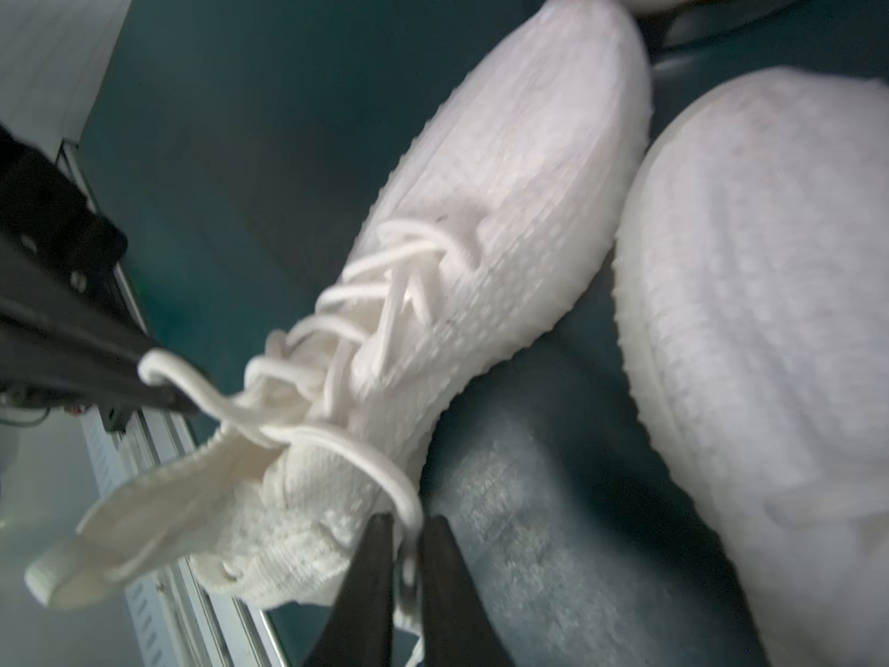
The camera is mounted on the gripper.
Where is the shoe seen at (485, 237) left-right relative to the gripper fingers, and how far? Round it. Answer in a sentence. The arm's lateral step to align the jaws with the shoe seen at (485, 237) is 3 centimeters right.
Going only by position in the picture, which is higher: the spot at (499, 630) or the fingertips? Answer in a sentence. In the picture, the fingertips appear higher than the spot at (499, 630).
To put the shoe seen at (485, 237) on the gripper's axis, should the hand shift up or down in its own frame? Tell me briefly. The gripper should go up.
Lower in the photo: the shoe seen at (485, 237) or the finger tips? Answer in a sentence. The finger tips are lower in the photo.
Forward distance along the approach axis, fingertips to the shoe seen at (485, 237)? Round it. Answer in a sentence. Along where the gripper points, the separation between its tips and the shoe seen at (485, 237) is 5 centimeters.
